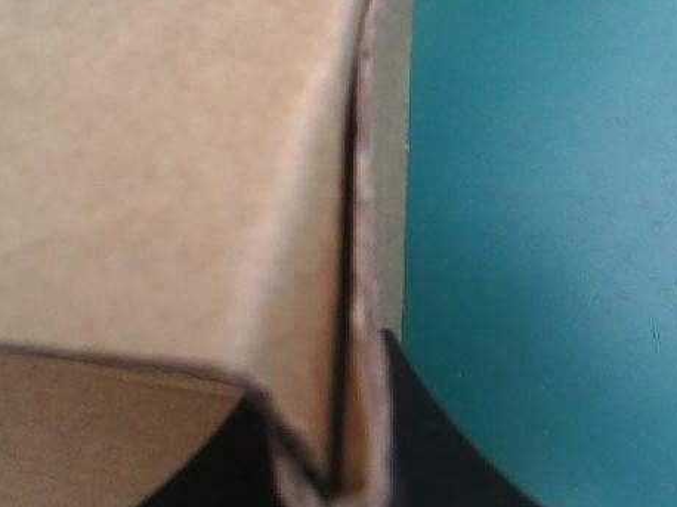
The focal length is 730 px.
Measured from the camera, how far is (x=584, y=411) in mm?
295

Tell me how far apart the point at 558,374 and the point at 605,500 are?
47 mm

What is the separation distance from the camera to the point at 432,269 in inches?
12.79

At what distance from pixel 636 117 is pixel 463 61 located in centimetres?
7.9

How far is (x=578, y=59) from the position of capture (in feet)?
1.03

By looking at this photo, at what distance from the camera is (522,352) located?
307 mm

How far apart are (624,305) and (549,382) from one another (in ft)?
0.14

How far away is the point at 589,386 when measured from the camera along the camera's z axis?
296mm

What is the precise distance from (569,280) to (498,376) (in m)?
0.05

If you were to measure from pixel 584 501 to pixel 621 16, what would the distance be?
0.651 ft

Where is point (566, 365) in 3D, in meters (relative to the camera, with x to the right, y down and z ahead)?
(0.091, 0.044, 0.300)

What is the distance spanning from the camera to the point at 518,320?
309mm

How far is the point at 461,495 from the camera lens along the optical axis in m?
0.08

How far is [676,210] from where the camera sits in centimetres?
29.3

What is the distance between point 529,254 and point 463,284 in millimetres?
31

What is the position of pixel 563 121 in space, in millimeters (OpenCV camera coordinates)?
(97, -57, 314)

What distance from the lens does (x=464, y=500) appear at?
7.5 cm

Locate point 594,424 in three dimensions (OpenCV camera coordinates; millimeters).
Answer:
(99, 66, 293)
